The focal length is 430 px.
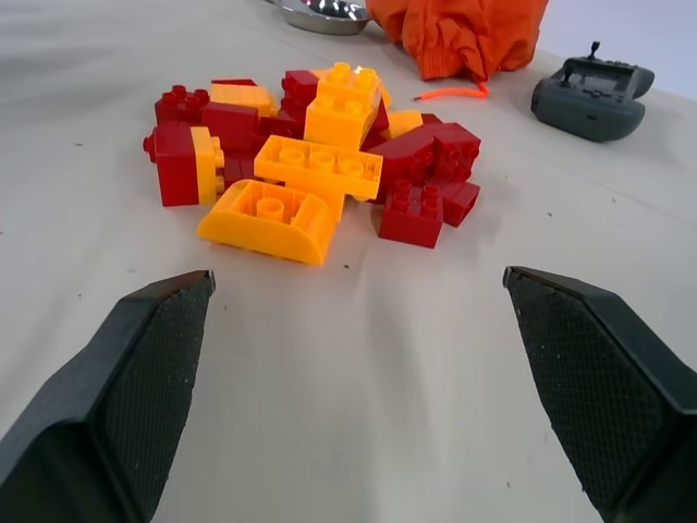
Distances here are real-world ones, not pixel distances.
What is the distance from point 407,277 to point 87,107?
0.804 feet

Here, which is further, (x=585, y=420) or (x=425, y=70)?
(x=425, y=70)

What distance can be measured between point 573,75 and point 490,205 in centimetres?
27.7

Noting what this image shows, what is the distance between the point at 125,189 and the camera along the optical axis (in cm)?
22.9

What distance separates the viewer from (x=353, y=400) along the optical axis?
6.06 inches

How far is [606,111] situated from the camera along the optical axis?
360mm

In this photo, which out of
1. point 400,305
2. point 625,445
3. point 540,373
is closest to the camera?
point 625,445

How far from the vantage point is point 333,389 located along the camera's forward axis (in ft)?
0.511

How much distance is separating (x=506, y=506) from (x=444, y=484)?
0.020m

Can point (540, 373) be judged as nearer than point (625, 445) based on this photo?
No

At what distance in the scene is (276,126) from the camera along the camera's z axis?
264 mm

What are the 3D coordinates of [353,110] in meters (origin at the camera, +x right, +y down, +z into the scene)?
(0.006, -0.079, 0.227)

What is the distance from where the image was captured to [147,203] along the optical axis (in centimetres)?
22.3

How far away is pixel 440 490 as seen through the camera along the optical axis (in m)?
0.134

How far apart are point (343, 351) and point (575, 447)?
103 millimetres

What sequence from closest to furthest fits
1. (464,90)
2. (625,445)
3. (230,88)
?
(625,445)
(230,88)
(464,90)

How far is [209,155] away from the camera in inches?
8.19

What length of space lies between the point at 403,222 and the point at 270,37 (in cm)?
36.6

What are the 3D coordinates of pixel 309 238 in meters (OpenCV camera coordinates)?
(-0.014, -0.010, 0.187)

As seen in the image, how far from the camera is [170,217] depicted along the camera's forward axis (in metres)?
0.217

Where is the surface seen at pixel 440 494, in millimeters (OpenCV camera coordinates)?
(31, 73, 133)

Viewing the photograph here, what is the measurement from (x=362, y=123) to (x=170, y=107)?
11.8 cm

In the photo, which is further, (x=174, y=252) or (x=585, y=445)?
(x=174, y=252)
